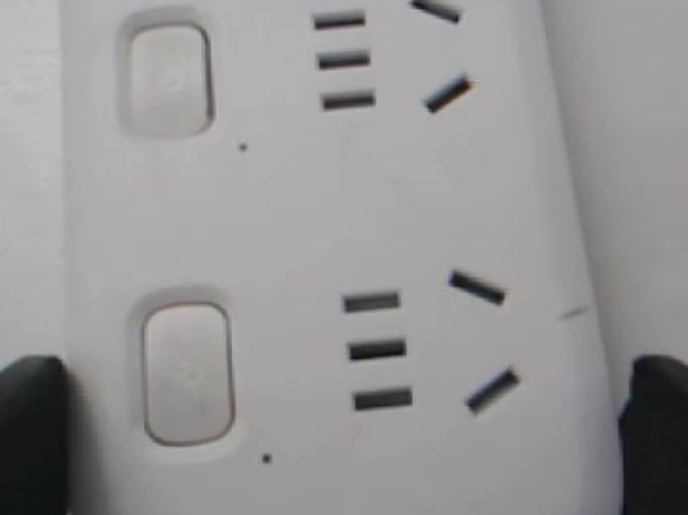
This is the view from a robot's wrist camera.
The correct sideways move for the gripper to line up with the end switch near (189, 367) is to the left.
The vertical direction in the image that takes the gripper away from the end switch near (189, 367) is down.
